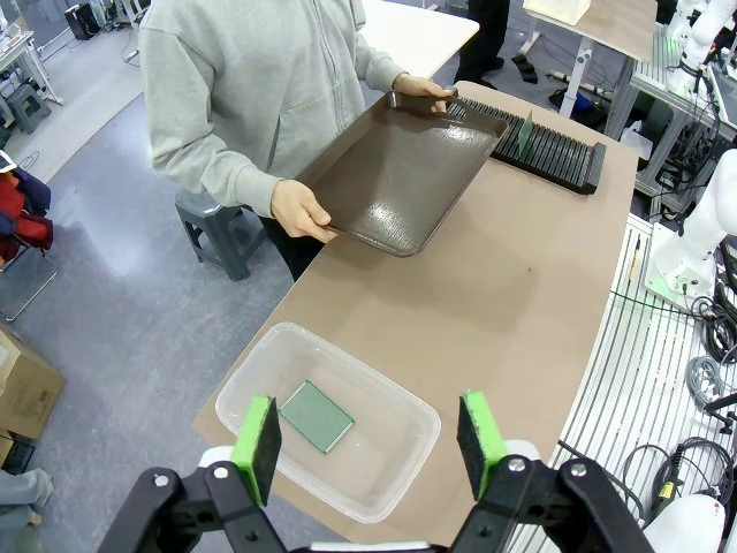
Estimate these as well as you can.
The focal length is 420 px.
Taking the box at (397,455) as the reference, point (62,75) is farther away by 268 cm.
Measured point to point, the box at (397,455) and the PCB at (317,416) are 16 cm apart.
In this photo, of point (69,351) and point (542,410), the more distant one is point (69,351).
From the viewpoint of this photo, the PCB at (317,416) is 70 cm away.
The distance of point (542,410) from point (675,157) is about 199 cm.
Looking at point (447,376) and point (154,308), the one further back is point (154,308).
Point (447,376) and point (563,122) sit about 82 cm from each other.
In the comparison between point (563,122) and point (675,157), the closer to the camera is point (563,122).
